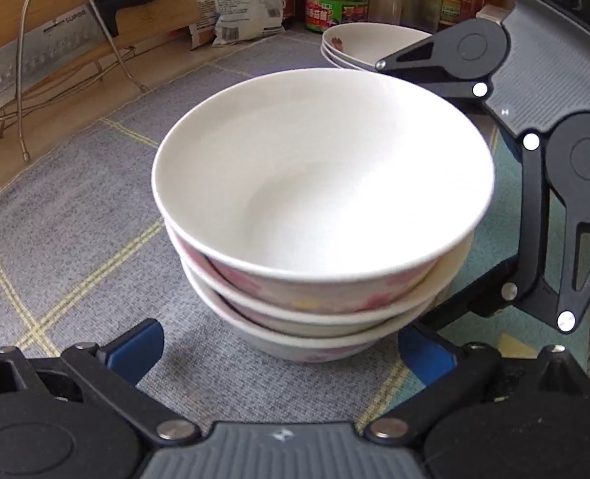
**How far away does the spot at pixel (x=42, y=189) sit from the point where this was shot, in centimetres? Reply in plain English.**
The distance from the camera to the spot at pixel (x=42, y=189) is 22.1 centimetres.

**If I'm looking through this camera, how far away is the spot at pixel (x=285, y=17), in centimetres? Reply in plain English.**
The camera sees the spot at pixel (x=285, y=17) at a depth of 47.7 centimetres.

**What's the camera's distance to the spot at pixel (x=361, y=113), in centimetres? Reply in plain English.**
From the lens, the spot at pixel (x=361, y=113) is about 14.9 centimetres away.

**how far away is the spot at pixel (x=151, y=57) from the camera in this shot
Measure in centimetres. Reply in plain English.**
The camera is separated from the spot at pixel (x=151, y=57) by 41.0 centimetres.

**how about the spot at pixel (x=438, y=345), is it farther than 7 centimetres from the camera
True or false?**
true

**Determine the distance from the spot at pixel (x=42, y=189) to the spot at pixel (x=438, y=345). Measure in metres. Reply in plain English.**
From the spot at pixel (x=42, y=189) to the spot at pixel (x=438, y=345) it is 0.269 metres.

